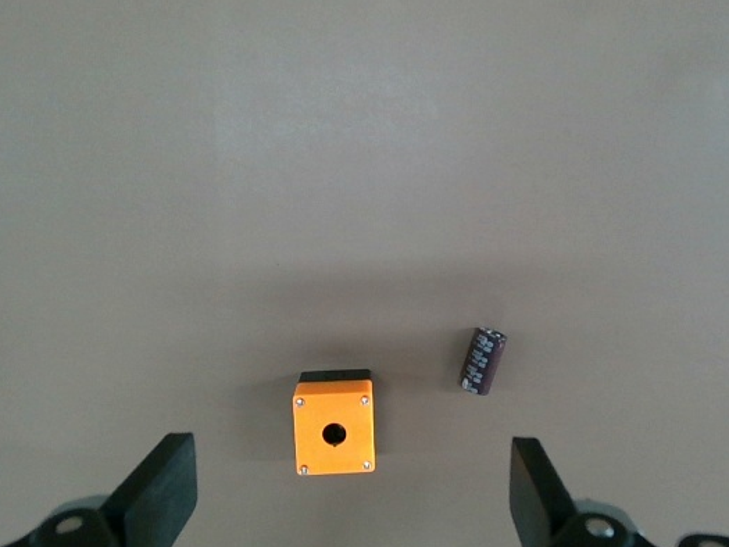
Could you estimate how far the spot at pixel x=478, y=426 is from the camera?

56.2 cm

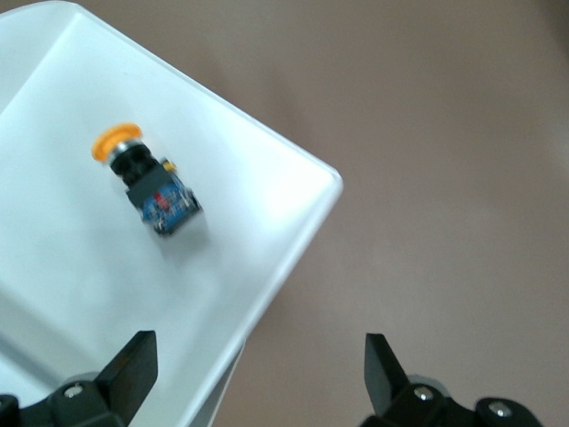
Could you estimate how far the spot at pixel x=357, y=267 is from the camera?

46.2 cm

